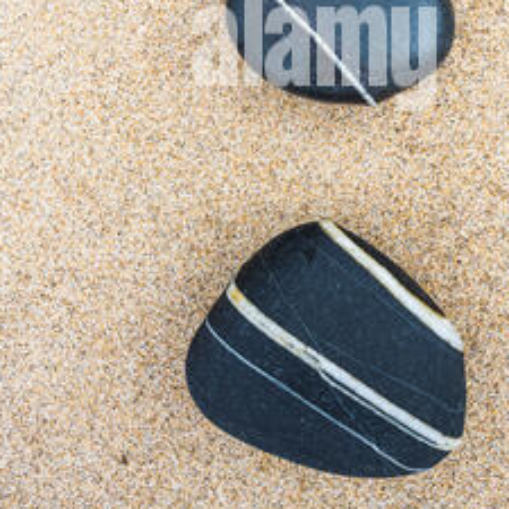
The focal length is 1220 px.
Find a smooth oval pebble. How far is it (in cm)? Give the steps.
Pixel: (331, 358)
Edge pixels: (216, 304), (462, 424)
Apparent size = sqrt((462 - 216)^2 + (424 - 304)^2) = 274 px
Actual size: about 7.0 cm
Distance = focal length * actual size / apparent size = 1220 * 7.0 / 274 = 31.2 cm
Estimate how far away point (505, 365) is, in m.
0.327
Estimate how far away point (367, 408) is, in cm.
31.0
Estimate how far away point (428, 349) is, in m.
0.311
